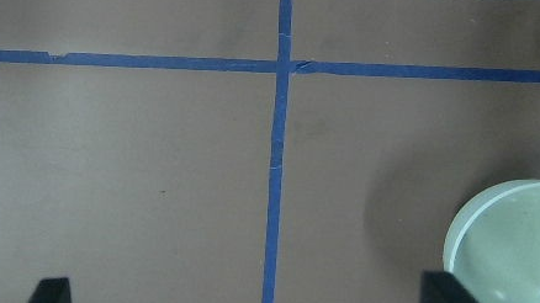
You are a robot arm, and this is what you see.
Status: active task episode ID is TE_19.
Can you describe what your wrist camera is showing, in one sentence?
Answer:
I see a flat grey-brown surface with crossing lines of blue tape, part of a pale green round container at the right edge, and two dark gripper tips in the bottom corners.
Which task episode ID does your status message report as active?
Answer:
The active task episode ID is TE_19.
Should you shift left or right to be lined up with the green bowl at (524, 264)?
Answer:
Right
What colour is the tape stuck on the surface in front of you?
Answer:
The tape is blue.
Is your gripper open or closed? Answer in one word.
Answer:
Open
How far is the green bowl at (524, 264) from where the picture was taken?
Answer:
18.8in
